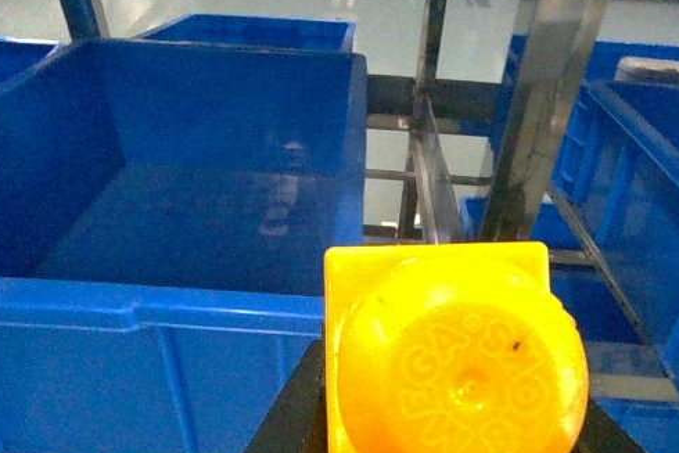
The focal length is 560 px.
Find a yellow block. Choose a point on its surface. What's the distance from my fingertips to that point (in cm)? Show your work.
Where the fingertips would meet: pixel (418, 364), depth ≈ 10.0 cm
Yellow block: pixel (457, 373), depth ≈ 6.5 cm
Forward = object depth - fingertip depth = 6.5 - 10.0 = -3.5 cm
Right of the fingertips ≈ 0.1 cm
Down from the fingertips ≈ -0.7 cm
Distance = sqrt(forward^2 + right^2 + down^2) = sqrt((-3.5)^2 + 0.1^2 + (-0.7)^2) = 3.6 cm
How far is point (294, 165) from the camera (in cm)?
75.5
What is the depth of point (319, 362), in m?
0.082
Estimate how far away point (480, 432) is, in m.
0.065
